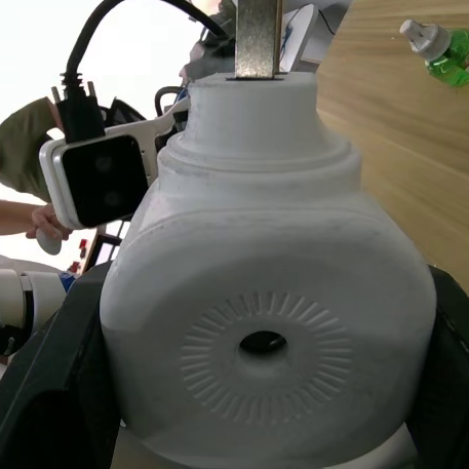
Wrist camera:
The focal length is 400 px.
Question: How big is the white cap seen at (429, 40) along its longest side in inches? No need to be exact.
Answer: 2

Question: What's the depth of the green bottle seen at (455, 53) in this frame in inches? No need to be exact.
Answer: 14

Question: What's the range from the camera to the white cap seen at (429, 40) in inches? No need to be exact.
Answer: 14

